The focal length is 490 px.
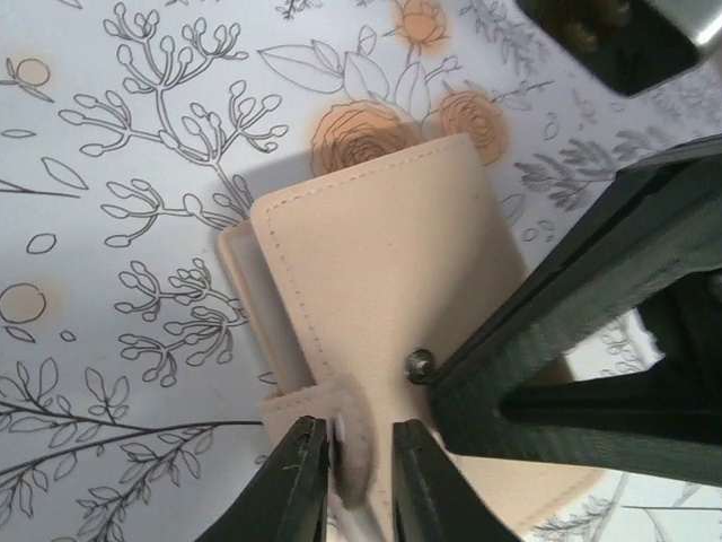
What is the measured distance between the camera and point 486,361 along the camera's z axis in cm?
10.7

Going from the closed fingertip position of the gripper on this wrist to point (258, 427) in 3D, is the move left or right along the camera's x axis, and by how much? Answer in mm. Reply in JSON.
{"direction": "left", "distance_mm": 25}

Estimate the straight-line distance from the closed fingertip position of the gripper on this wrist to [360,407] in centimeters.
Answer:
1.8

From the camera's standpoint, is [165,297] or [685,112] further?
[685,112]

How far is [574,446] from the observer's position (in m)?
0.10

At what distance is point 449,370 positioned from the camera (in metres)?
0.12

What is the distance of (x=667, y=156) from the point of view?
0.390 ft

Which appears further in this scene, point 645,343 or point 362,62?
point 645,343

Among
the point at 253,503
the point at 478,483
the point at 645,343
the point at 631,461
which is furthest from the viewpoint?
the point at 645,343

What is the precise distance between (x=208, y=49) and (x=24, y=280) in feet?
0.25

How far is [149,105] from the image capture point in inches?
4.83

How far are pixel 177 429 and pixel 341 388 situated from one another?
0.04m

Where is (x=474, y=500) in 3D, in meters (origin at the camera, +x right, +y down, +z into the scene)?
(0.014, 0.029, 0.062)

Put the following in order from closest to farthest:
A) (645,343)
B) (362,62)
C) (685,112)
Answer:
1. (362,62)
2. (645,343)
3. (685,112)

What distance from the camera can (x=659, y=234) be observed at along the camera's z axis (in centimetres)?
8.9

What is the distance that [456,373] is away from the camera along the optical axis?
0.11 meters

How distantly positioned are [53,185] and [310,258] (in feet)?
0.20

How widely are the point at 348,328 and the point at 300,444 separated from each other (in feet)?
0.13

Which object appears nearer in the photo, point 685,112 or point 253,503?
point 253,503

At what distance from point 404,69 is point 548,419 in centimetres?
11.2

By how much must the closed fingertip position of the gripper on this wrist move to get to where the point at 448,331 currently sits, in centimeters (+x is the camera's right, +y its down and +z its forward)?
(2.2, -1.9, 3.1)

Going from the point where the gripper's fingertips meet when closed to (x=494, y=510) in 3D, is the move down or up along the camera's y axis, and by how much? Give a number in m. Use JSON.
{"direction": "down", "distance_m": 0.027}

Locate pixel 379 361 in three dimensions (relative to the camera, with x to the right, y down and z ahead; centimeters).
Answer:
(0.4, 2.2, 11.8)

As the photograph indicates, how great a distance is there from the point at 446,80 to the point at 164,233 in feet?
0.34

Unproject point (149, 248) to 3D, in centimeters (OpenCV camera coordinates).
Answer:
(-5.1, -0.5, 11.7)

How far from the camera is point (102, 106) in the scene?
0.12 m

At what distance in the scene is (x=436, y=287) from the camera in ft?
0.41
